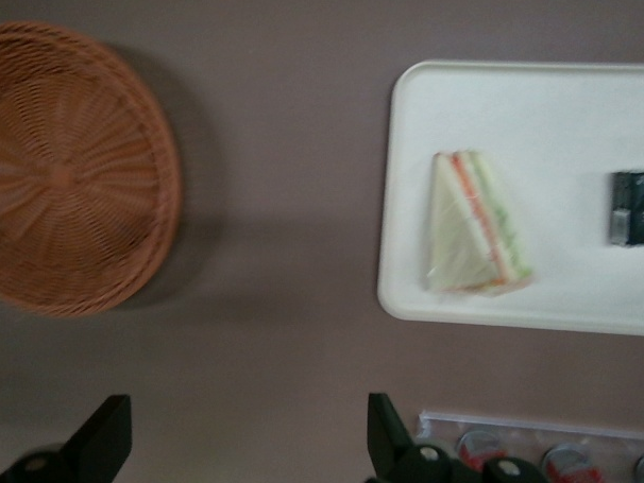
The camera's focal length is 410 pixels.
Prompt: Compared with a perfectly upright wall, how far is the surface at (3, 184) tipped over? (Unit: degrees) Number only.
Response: 90

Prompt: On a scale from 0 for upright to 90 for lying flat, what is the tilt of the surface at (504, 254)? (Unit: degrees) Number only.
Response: 82

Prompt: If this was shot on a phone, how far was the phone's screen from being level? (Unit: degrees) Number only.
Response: 12

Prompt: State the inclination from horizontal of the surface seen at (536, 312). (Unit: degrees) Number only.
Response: 3

